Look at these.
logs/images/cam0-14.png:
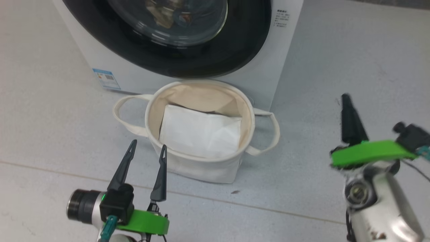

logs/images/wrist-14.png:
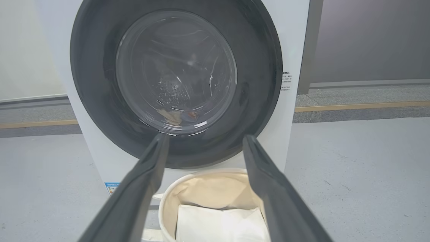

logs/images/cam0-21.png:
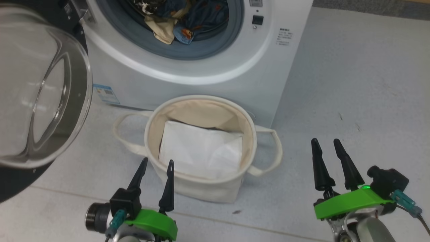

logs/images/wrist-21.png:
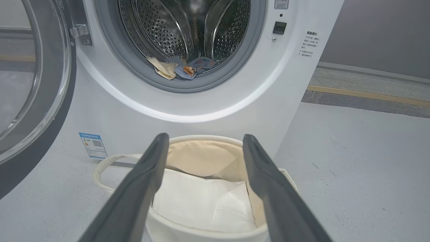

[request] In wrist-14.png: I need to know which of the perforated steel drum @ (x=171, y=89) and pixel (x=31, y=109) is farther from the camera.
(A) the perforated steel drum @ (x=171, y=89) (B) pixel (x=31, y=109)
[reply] B
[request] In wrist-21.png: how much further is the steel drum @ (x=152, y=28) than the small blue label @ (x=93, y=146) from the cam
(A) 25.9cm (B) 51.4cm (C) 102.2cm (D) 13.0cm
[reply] D
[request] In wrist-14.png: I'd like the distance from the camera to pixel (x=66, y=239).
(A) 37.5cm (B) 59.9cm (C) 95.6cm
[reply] B
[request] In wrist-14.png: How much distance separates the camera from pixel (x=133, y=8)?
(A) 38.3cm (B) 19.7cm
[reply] A
